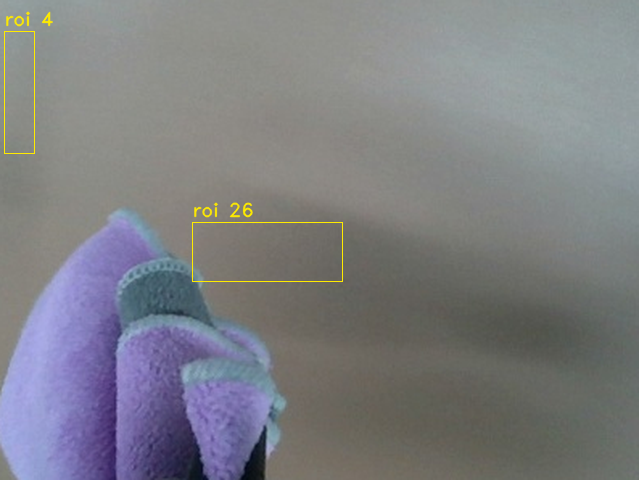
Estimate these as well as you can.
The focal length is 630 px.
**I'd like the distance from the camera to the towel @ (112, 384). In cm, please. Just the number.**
17.8

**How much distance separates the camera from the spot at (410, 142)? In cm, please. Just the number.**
52.2

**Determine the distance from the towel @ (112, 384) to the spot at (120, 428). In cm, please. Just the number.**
1.7

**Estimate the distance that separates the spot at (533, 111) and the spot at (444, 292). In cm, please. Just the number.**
17.1

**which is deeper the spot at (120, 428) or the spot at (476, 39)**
spot at (476, 39)

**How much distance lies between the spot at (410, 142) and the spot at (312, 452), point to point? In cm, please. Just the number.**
30.6

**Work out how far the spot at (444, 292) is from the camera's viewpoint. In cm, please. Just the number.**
57.1

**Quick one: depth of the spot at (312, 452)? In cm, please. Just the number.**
60.0

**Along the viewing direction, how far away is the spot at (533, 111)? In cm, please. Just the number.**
53.2

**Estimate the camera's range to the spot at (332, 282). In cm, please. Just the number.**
54.8

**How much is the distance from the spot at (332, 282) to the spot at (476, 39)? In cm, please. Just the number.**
23.0

